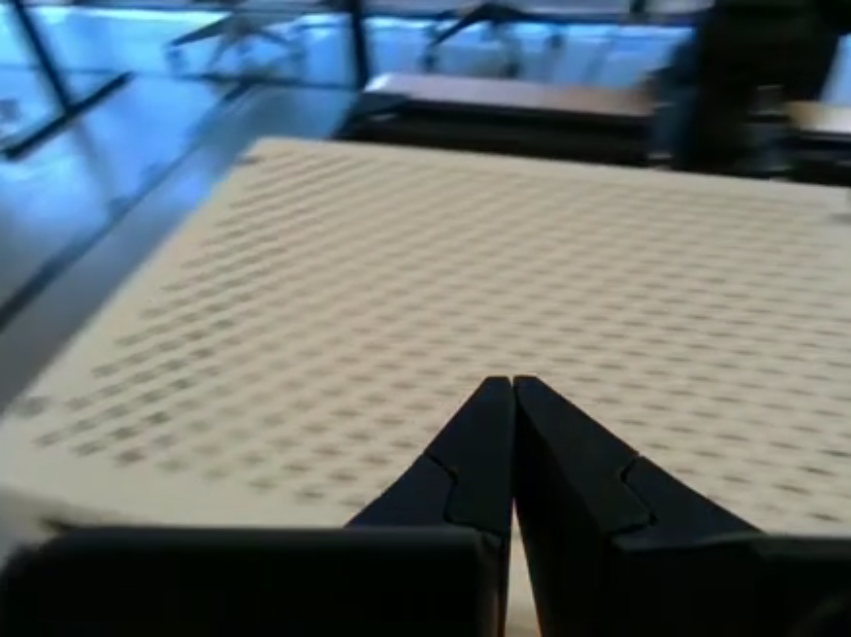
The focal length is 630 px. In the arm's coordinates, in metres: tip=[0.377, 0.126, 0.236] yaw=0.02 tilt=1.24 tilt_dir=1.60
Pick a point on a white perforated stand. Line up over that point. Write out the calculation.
White perforated stand: at (379, 274)
Where the gripper would land: (497, 628)
Gap right in the image: about -0.043 m
Gap up in the image: about 0.145 m
Image right, in the arm's axes = (cos(yaw), sin(yaw)) = (cos(0.02), sin(0.02)) = (1.000, 0.020)
Image up, in the arm's axes = (-sin(yaw), cos(yaw)) = (-0.020, 1.000)
Move = gap right * image right + gap up * image up = -0.043 * (1.000, 0.020) + 0.145 * (-0.020, 1.000) = (-0.046, 0.144) m
New position = tip + move = (0.377, 0.126) + (-0.046, 0.144) = (0.331, 0.270) m
Length of the move = sqrt((-0.046)^2 + 0.144^2) = 0.151 m
Lined up before moving (within 0.02 m)? 0.151 >= 0.02, so no
